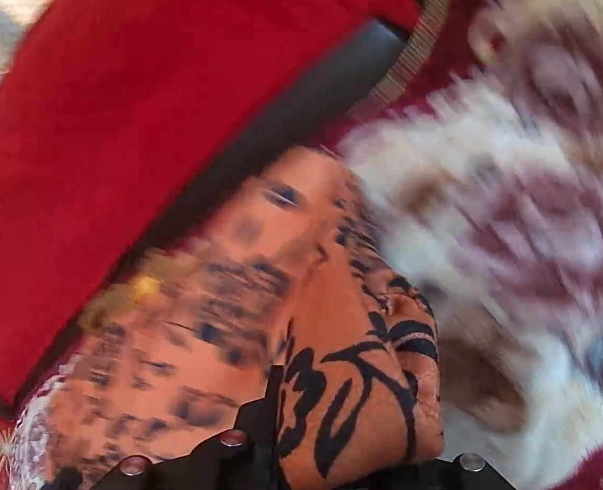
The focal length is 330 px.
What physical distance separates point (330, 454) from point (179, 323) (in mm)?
177

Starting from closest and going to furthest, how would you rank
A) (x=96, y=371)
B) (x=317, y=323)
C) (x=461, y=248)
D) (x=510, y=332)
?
1. (x=317, y=323)
2. (x=510, y=332)
3. (x=461, y=248)
4. (x=96, y=371)

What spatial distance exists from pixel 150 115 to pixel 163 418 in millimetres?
355

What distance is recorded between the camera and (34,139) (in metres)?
0.358

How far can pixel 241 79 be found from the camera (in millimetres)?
360

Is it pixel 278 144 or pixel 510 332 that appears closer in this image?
pixel 510 332

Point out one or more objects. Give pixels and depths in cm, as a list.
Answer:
- blanket (558, 243): 14.7 cm

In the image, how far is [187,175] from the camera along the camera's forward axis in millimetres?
403

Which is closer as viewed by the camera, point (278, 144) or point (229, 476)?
point (229, 476)

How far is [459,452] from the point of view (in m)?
0.113

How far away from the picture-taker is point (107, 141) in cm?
37.1

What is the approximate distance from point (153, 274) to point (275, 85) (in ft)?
0.852

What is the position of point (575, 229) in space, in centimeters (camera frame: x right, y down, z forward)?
(16.4, -1.5, 14.6)

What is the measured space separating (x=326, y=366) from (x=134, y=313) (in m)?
0.249

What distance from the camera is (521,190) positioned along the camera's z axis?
0.183 metres

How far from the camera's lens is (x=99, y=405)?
0.690 feet

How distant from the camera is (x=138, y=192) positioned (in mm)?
406

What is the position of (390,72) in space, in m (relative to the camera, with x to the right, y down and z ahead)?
(0.113, -0.223, 0.366)
